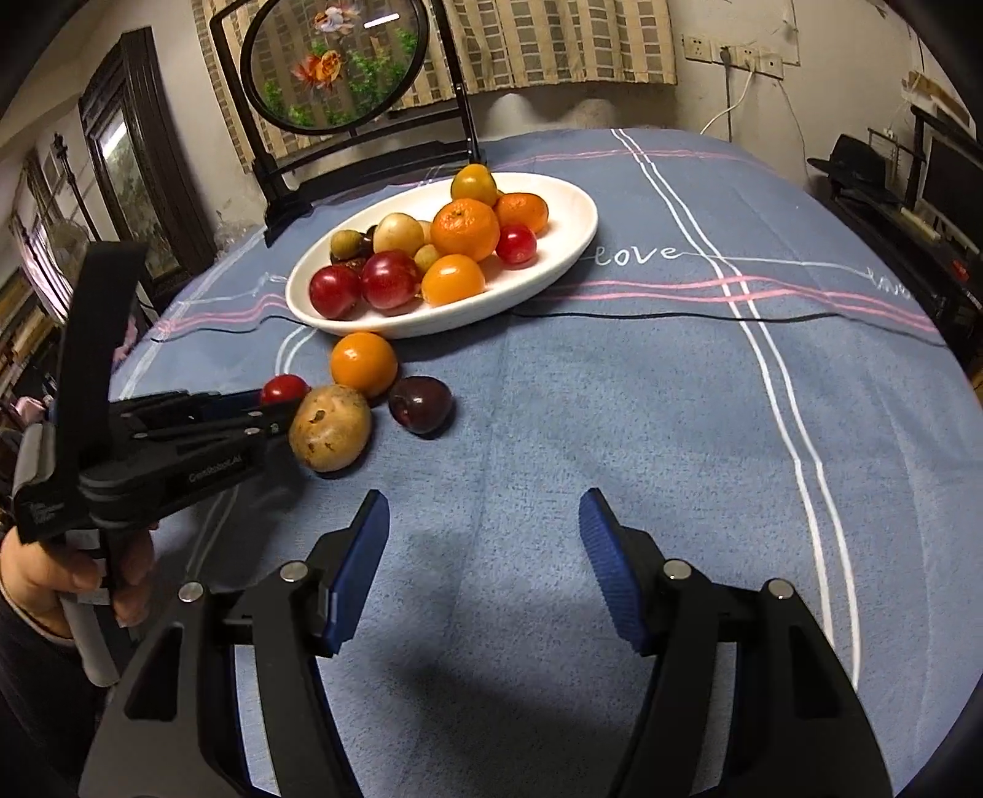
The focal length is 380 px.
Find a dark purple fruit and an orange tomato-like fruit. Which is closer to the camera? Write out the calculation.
Dark purple fruit: at (421, 402), depth ~ 17.3 cm
Orange tomato-like fruit: at (455, 278), depth ~ 21.7 cm
Comparison: 17.3 < 21.7
Closer: dark purple fruit
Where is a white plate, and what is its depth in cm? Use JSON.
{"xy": [575, 201], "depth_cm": 27.5}
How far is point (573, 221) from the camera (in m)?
0.270
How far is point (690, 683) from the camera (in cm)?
4.2
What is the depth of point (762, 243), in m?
0.225
